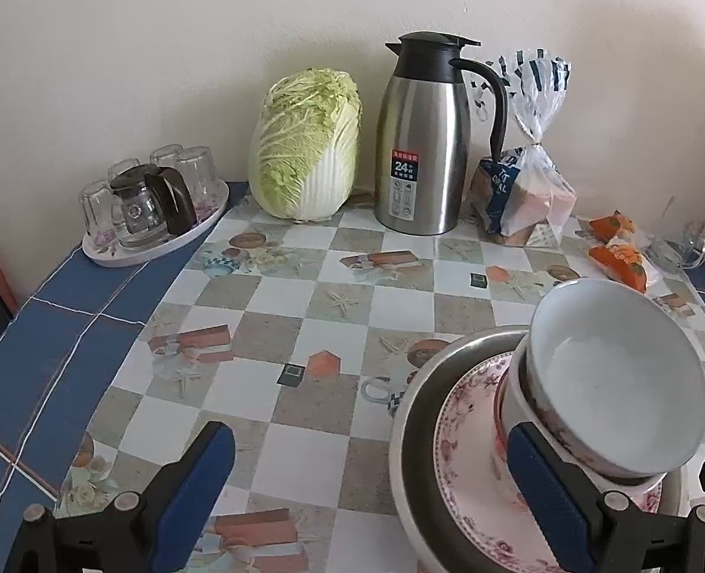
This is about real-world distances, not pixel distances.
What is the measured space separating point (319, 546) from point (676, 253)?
70.0cm

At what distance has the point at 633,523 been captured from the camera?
0.160 feet

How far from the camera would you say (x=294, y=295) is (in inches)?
15.62

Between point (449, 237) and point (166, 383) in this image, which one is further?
point (449, 237)

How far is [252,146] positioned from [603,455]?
484mm

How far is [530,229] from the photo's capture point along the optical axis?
1.470 ft

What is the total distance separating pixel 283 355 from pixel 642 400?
292 mm

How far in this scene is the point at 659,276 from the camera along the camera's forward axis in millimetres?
397

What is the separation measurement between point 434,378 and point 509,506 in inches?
4.13

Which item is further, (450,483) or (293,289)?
(293,289)

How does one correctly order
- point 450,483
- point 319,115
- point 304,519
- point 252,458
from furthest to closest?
point 319,115, point 252,458, point 304,519, point 450,483

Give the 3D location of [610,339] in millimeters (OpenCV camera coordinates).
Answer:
(149, 27, 170)

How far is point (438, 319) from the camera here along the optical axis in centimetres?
36.8

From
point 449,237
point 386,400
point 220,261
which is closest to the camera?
point 386,400

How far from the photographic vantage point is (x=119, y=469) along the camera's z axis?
23.4 cm

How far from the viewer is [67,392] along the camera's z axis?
289mm

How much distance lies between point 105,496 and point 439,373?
0.967 ft

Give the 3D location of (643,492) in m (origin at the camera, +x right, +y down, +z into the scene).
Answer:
(0.132, 0.089, 0.104)

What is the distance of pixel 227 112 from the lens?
1.854ft

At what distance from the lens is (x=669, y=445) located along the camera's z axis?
0.356ft

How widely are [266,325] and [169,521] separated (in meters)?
0.305

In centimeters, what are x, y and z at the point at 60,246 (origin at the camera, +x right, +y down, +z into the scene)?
(-85.6, -14.5, 81.0)

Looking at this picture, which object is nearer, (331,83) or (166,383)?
(166,383)
